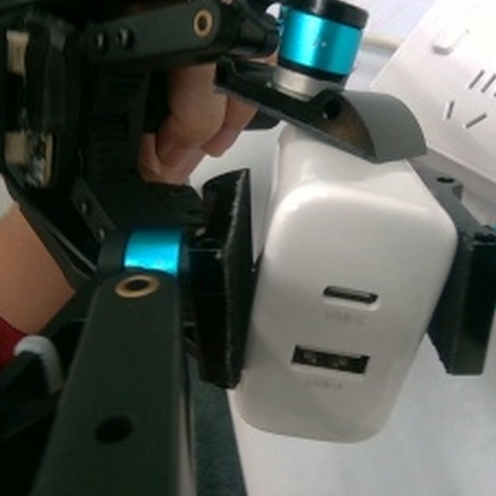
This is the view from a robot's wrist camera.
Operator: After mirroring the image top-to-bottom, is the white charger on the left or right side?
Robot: Right
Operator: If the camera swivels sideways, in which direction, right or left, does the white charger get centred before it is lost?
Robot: Right
